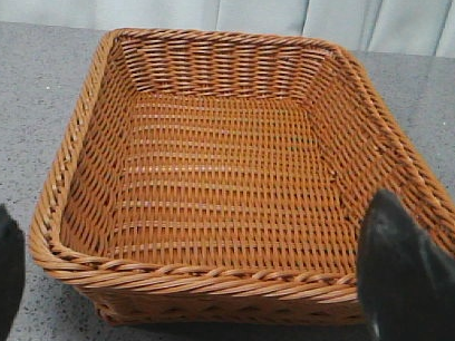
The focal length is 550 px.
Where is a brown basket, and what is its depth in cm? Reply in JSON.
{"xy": [224, 158], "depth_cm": 45.4}
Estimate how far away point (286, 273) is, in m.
0.265
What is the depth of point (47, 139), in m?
0.472
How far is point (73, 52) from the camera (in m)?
0.642
